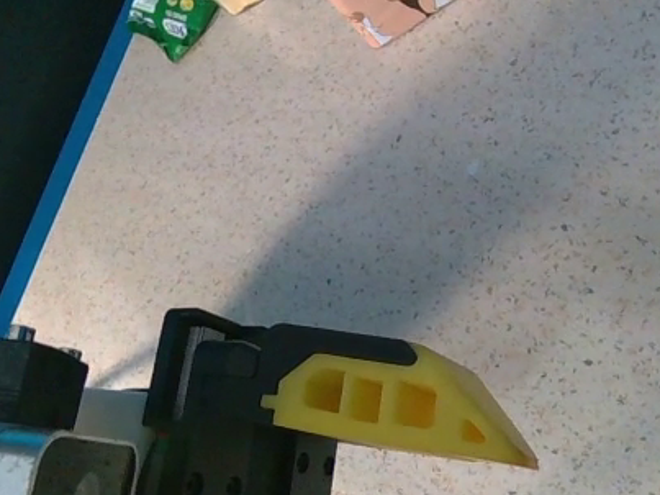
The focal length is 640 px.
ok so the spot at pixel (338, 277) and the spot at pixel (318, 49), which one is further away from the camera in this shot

Looks like the spot at pixel (318, 49).

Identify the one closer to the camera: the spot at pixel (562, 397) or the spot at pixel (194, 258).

The nearer one is the spot at pixel (562, 397).

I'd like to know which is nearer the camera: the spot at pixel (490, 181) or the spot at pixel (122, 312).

The spot at pixel (490, 181) is the nearer one.

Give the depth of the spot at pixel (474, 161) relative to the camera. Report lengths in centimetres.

It's 38.9 cm away.

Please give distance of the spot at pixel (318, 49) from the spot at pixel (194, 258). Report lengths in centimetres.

Best guess: 19.0 cm.

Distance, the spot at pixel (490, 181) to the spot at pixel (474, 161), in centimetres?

roughly 1.9 cm

